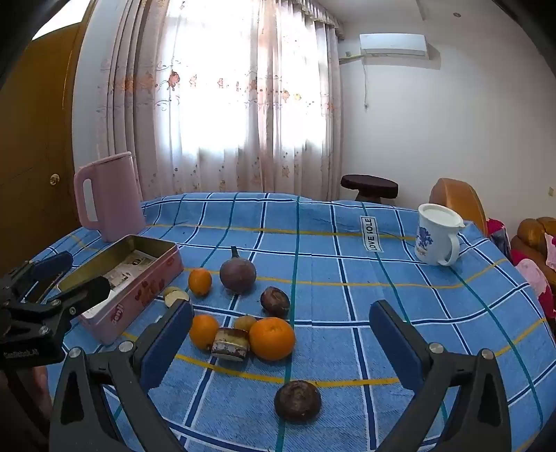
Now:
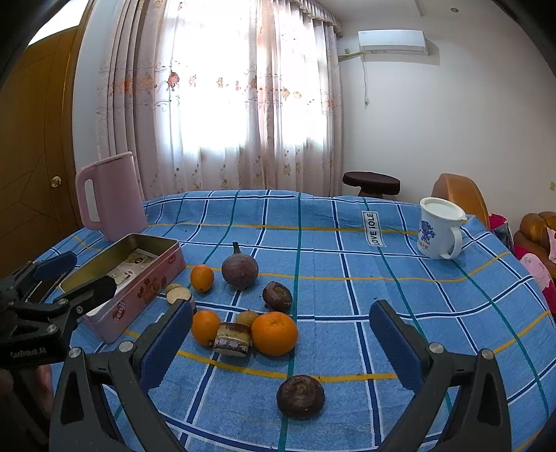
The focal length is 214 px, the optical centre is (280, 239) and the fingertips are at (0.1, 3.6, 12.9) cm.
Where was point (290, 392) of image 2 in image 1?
[288, 396]
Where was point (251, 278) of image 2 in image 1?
[249, 283]
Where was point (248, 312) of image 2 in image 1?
[246, 317]
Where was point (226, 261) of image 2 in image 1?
[224, 265]
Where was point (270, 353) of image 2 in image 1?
[267, 358]
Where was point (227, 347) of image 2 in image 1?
[225, 352]
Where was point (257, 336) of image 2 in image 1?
[255, 341]
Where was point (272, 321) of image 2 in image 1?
[270, 326]
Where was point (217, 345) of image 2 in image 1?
[215, 349]
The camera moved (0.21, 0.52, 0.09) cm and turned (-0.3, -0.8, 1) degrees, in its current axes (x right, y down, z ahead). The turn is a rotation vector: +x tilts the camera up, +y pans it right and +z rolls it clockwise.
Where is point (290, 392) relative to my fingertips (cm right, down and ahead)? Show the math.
In image 1: (288, 396)
Lens distortion: too large to triangulate
Depth ≈ 13.8 cm
Right of the camera ≈ 0.8 cm
Down from the camera ≈ 12.1 cm
From the fingertips = (right, down, depth) - fingertips = (0.8, 12.1, 13.8) - (0.1, 3.6, 12.9) = (0.7, 8.5, 0.9) cm
If I closed now, would that point be between the fingertips? no
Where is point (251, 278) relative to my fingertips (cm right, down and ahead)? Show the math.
In image 1: (249, 283)
Lens distortion: small
Corrected for the turn = (249, 283) rotated by (0.3, 0.8, -1) degrees = (253, 282)
Parallax in y = 282 - 278 = 4 px, too small to triangulate
Depth ≈ 28.3 cm
Right of the camera = (x - centre x) · depth / focal length = (251 - 280) · 28.3 / 214 = -3.8 cm
Down from the camera = (y - centre y) · depth / focal length = (278 - 239) · 28.3 / 214 = 5.2 cm
From the fingertips = (right, down, depth) - fingertips = (-3.8, 5.2, 28.3) - (0.1, 3.6, 12.9) = (-3.9, 1.6, 15.4) cm
If I closed now, would that point be between the fingertips? no
